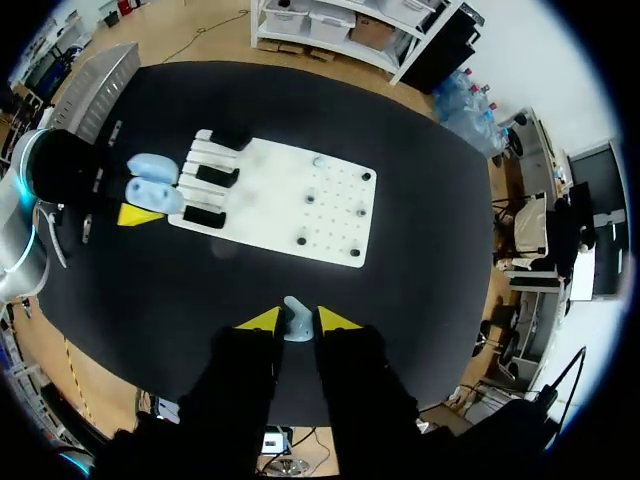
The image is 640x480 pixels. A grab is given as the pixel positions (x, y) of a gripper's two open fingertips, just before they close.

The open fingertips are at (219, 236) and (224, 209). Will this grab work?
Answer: Yes

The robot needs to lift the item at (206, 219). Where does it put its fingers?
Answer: [[205, 234], [212, 205]]

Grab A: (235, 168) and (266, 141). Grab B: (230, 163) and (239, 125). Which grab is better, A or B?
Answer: B

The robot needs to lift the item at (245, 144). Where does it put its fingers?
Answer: [[226, 156], [237, 130]]

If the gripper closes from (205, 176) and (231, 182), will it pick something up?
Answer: No

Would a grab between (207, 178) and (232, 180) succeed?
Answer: No

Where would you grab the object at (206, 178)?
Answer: [[215, 193], [224, 166]]

